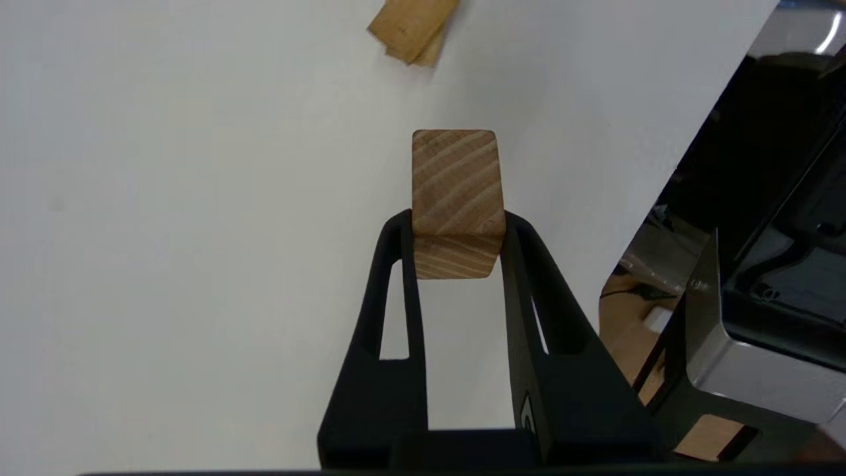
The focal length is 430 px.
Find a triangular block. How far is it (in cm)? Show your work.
Position in the image: (455, 201)
Edges: (412, 204), (503, 204)
Size in the image = 503 - 412 = 91 px
True size ~ 2.6 cm
Distance = focal length * true size / size in the image = 430 * 2.6 / 91 = 12.3 cm
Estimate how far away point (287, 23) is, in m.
0.26
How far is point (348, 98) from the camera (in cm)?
28.0
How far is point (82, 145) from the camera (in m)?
0.29
